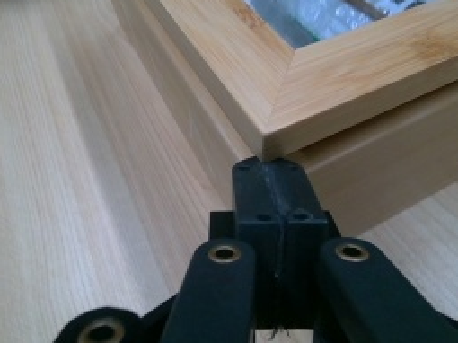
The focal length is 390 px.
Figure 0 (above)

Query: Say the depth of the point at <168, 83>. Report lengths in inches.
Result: 7.6
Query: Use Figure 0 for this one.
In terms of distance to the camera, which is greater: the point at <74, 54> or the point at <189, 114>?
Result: point at <74, 54>
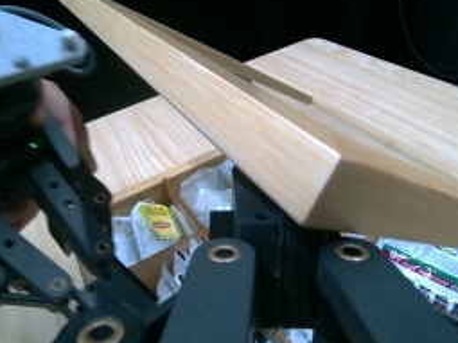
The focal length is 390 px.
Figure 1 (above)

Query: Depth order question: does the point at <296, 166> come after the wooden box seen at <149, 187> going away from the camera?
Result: no
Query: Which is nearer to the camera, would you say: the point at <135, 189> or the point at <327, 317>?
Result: point at <327, 317>
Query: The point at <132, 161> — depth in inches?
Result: 18.4
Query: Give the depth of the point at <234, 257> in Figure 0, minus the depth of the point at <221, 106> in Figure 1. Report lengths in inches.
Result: -0.8
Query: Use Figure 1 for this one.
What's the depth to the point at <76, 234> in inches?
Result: 6.0
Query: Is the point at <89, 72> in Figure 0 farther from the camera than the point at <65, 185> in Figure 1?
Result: yes
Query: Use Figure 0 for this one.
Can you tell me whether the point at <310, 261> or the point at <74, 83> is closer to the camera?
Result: point at <310, 261>
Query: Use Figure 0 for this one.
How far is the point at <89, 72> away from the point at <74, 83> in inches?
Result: 0.5
